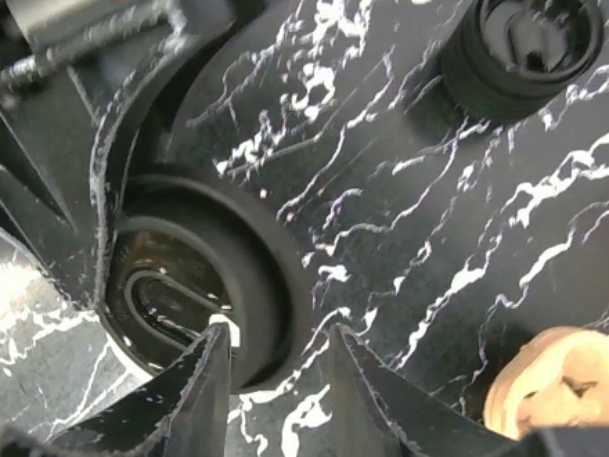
**depth of point [501, 360]**
around 0.42 metres

**depth of point [152, 22]**
around 0.12 metres

**depth of point [165, 447]**
around 0.07 metres

